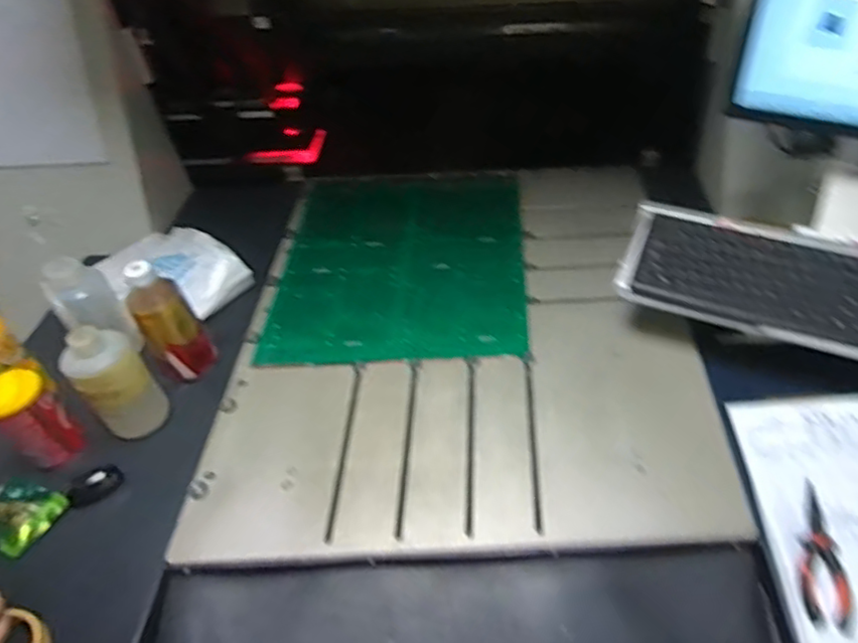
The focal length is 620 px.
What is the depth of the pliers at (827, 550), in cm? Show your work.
Edges: (805, 481), (851, 633)
Actual size across the line of sight: about 17.0 cm
Apparent size = sqrt((851 - 805)^2 + (633 - 481)^2) = 159 px
Depth = focal length * actual size / apparent size = 620 * 17.0 / 159 = 66.3 cm
